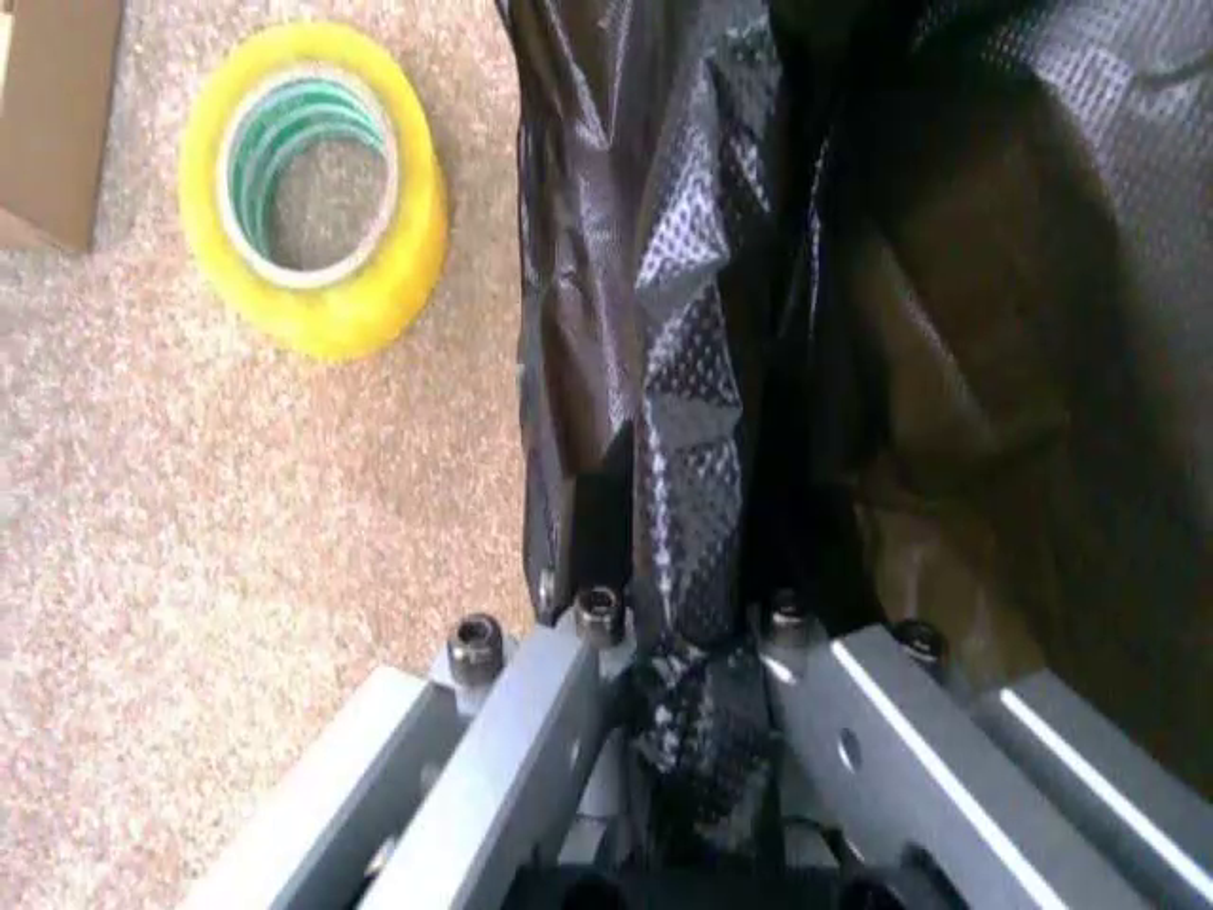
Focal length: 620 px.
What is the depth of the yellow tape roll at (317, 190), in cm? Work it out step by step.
Real size ≈ 12.3 cm
Endpoints: (184, 227), (436, 159)
Apparent size = √((436 − 184)² + (227 − 159)²) = 261 px
Distance = focal length × real size ÷ apparent size = 620 × 12.3 ÷ 261 = 29.2 cm
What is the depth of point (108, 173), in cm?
33.5
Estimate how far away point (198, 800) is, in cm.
30.8
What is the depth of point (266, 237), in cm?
33.1
